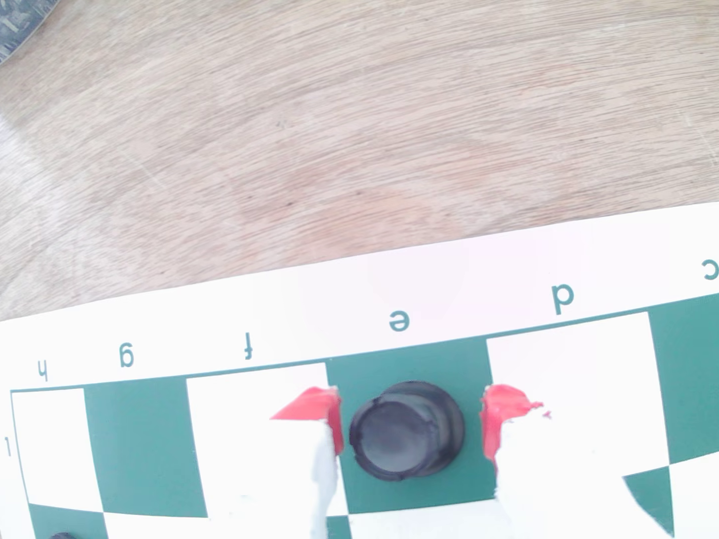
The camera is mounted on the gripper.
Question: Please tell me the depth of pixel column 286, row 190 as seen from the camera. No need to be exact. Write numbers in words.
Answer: One hundred fifty-four millimetres

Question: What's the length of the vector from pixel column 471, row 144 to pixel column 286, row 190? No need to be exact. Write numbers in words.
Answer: Forty-seven millimetres

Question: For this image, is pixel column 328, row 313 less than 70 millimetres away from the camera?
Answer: Nope

